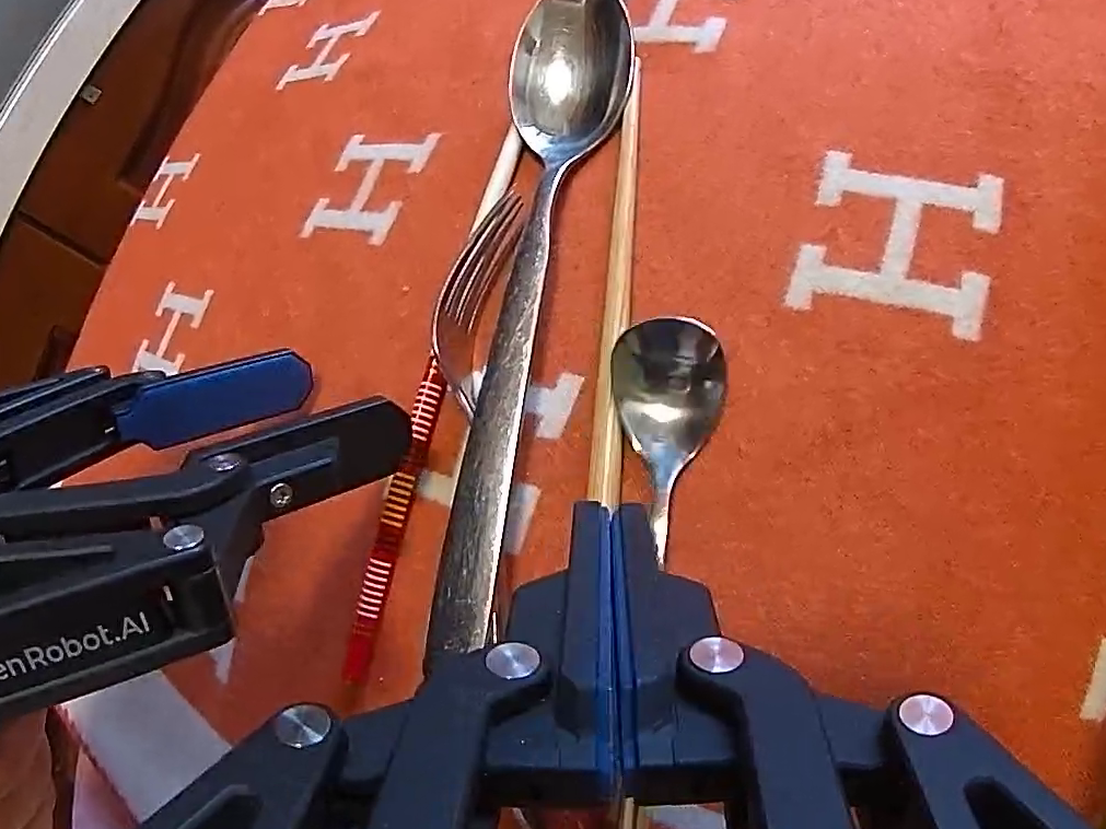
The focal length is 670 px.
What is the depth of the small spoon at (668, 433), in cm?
15.0
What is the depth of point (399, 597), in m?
0.16
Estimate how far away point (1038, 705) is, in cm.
9.8
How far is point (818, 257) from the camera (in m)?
0.15
